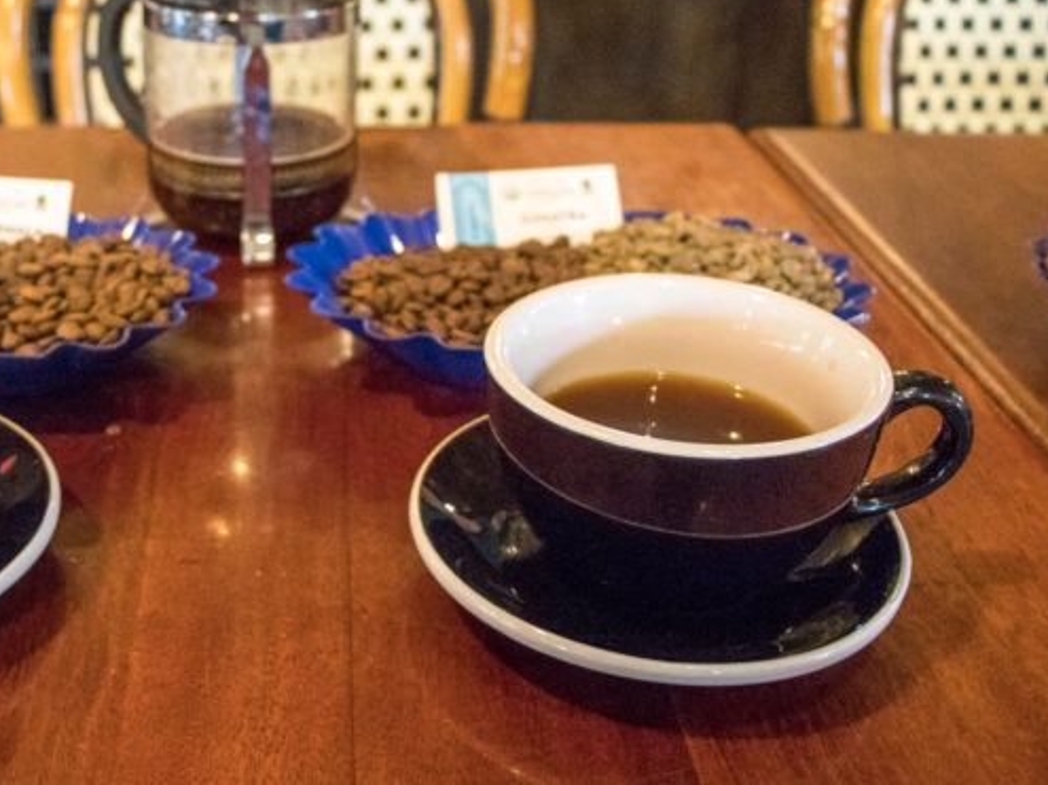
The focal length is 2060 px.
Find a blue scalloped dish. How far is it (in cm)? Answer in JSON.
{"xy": [424, 235], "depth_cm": 89.2}
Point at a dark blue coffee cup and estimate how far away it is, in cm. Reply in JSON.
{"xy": [706, 483], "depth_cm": 60.9}
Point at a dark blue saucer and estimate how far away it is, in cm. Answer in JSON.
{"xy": [634, 633], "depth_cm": 62.7}
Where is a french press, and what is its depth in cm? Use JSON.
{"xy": [244, 49], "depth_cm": 90.6}
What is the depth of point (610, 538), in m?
0.628
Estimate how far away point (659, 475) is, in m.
0.611
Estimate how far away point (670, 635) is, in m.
0.626
